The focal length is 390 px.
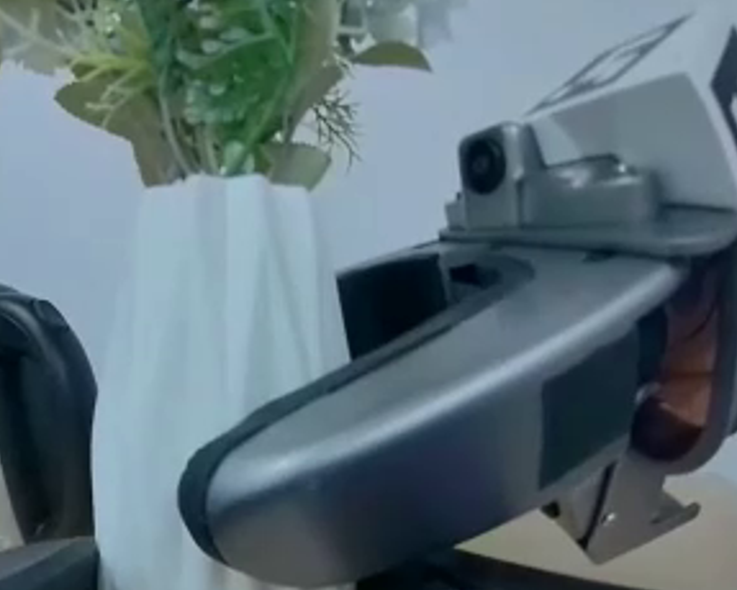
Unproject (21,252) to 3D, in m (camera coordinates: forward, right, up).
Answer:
(0.845, -0.993, 0.171)

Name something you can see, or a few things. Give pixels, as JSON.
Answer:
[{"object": "vase", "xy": [219, 316]}]

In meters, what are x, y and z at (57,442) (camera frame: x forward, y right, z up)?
(0.165, -0.177, -0.085)

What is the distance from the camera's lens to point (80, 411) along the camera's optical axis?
172mm

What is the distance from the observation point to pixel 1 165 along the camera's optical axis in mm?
880

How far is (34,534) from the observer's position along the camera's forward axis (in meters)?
0.159

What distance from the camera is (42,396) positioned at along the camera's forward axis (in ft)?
0.556

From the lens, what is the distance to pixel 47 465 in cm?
17.4

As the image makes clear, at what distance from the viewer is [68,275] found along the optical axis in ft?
2.609

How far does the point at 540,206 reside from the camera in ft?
0.366

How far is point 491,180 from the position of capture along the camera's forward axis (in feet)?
0.415
